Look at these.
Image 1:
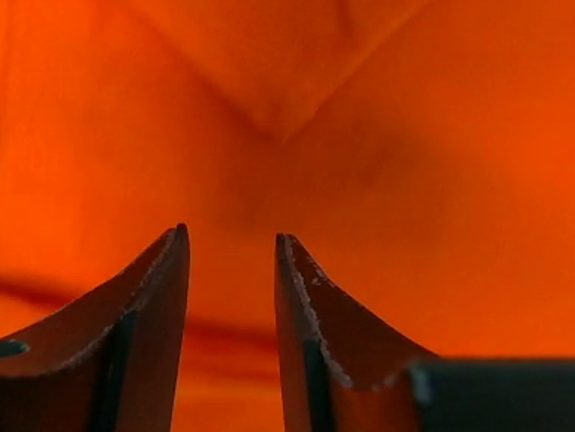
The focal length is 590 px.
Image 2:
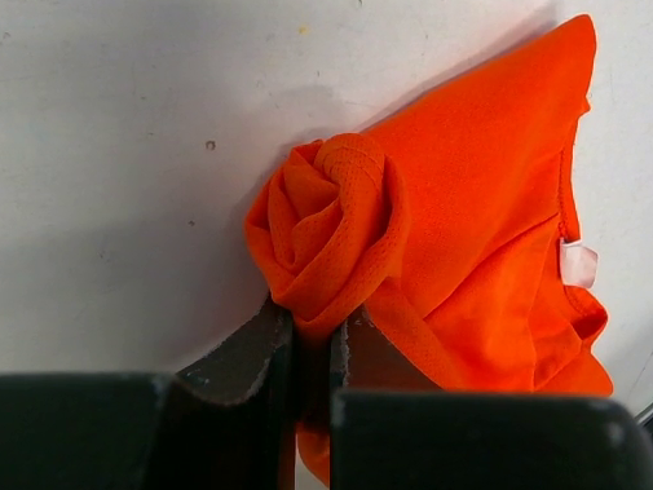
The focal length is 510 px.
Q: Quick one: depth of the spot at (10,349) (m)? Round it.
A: 0.13
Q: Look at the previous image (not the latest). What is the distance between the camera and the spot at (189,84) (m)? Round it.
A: 0.16
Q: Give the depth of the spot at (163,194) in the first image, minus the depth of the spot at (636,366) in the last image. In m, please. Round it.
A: -0.23
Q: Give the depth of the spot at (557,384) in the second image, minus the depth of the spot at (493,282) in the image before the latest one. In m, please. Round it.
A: 0.07
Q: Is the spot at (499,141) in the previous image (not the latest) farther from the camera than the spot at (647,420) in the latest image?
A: no
